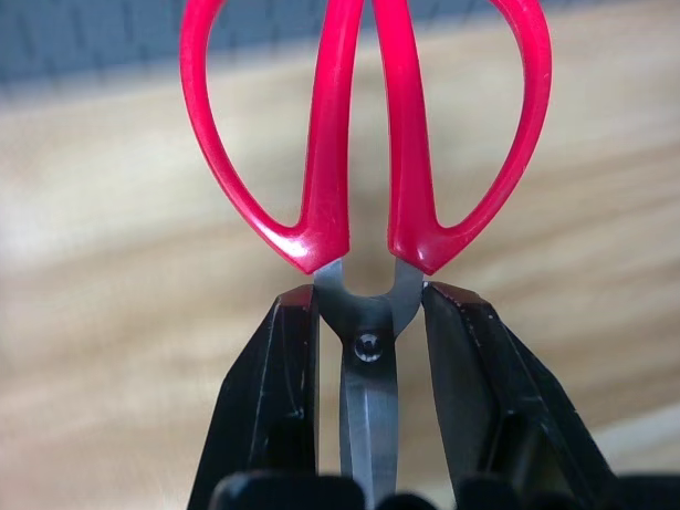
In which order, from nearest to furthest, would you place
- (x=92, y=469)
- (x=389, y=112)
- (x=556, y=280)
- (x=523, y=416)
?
1. (x=523, y=416)
2. (x=389, y=112)
3. (x=92, y=469)
4. (x=556, y=280)

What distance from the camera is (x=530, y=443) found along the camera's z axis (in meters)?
0.06

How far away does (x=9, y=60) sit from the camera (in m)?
0.22

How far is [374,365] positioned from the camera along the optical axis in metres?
0.10

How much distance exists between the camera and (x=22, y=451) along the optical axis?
0.16 m

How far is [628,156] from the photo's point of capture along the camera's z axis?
0.715 feet

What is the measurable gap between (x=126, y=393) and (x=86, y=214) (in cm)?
8.9

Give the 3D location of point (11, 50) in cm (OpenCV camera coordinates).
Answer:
(-16.5, -10.3, 21.6)

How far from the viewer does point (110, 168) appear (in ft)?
0.70

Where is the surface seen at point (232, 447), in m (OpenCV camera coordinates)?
(-0.015, 0.027, 0.061)

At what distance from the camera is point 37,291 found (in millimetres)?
188

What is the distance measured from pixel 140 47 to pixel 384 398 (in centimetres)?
22.9

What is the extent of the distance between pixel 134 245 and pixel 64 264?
32mm

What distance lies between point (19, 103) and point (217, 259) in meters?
0.15

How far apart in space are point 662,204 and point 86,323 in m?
0.27

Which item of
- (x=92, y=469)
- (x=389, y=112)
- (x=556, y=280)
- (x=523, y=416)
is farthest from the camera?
(x=556, y=280)

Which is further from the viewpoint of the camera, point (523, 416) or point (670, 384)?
point (670, 384)

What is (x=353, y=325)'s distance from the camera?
0.10 metres

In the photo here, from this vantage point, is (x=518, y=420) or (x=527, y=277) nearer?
(x=518, y=420)

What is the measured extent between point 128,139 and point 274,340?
190 millimetres

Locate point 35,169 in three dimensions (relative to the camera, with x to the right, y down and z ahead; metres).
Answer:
(-0.152, -0.043, 0.215)

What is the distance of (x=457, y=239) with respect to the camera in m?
0.10

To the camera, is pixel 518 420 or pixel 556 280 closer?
pixel 518 420
